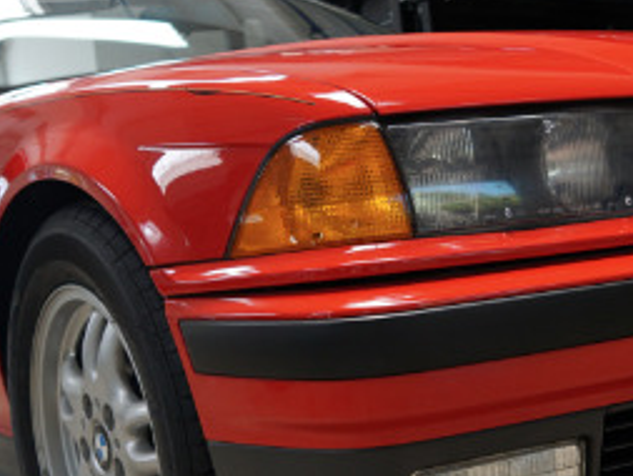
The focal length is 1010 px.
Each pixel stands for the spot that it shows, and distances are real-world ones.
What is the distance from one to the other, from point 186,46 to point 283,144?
3.42 feet

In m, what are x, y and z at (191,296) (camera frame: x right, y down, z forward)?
(-0.14, 0.07, 1.17)

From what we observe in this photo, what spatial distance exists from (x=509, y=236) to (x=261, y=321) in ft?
0.94

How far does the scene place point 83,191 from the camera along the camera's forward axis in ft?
4.62

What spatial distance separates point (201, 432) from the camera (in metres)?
1.18

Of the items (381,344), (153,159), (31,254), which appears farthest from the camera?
(31,254)

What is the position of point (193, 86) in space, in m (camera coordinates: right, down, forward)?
(-0.15, -0.19, 1.31)

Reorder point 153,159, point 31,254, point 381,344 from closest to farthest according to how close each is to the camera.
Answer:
point 381,344, point 153,159, point 31,254

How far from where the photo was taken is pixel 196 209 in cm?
119

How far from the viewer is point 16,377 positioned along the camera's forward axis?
5.38 feet

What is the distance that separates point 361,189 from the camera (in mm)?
1118

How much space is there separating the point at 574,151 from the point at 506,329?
0.28 m

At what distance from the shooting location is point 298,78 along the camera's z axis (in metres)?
1.23

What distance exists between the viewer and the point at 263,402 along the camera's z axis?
1.09 meters

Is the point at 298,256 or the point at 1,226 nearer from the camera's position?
the point at 298,256

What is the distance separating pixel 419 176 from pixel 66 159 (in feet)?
1.75

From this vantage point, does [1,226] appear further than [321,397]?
Yes

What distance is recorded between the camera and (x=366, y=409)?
1.02 metres

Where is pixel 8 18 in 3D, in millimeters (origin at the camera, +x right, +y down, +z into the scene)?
(-634, -449, 2215)

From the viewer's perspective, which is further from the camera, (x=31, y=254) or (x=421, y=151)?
(x=31, y=254)

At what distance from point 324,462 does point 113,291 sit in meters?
0.39

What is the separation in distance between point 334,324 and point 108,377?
0.57 metres

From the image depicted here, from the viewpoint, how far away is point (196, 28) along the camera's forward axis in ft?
7.27
